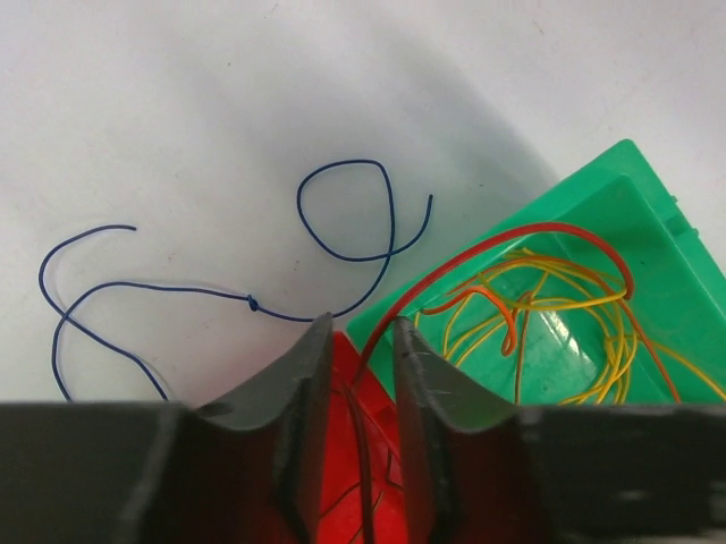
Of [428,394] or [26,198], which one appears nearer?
[428,394]

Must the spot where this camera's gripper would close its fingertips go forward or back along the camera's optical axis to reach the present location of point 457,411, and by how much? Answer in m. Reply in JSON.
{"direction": "back", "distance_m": 0.075}

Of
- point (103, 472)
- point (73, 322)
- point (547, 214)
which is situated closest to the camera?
point (103, 472)

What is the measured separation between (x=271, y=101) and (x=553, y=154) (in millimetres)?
151

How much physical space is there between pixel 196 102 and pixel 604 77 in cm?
21.5

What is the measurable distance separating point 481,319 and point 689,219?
0.407 feet

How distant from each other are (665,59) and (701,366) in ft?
0.53

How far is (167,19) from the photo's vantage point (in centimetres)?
23.2

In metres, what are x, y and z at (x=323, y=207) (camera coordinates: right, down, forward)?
(-0.022, -0.035, 0.232)

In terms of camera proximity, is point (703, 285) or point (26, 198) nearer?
point (703, 285)

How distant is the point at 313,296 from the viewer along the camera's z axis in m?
0.23

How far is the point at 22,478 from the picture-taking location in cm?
3.1

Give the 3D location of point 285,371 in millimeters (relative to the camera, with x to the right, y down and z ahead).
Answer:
(-18, 21, 99)

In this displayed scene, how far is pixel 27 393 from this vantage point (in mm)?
234

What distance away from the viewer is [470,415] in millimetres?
72

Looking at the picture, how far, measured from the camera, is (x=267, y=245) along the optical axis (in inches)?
9.16

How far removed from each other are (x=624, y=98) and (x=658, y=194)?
0.10m

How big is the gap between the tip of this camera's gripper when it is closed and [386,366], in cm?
1.6

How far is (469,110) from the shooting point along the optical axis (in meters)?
0.23

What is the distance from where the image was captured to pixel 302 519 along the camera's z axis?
7.9cm

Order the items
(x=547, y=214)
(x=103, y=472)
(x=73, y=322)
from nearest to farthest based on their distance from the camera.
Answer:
1. (x=103, y=472)
2. (x=547, y=214)
3. (x=73, y=322)

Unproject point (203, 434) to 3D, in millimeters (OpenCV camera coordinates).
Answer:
(-15, 15, 41)

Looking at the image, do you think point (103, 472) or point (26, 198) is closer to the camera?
point (103, 472)

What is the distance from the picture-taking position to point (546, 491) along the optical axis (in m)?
0.03

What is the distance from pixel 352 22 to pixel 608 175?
155 mm

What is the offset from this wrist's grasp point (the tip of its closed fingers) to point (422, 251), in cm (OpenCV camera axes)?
(3.1, -3.1, 8.3)

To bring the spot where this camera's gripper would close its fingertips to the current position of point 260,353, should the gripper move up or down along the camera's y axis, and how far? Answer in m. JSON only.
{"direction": "down", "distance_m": 0.023}
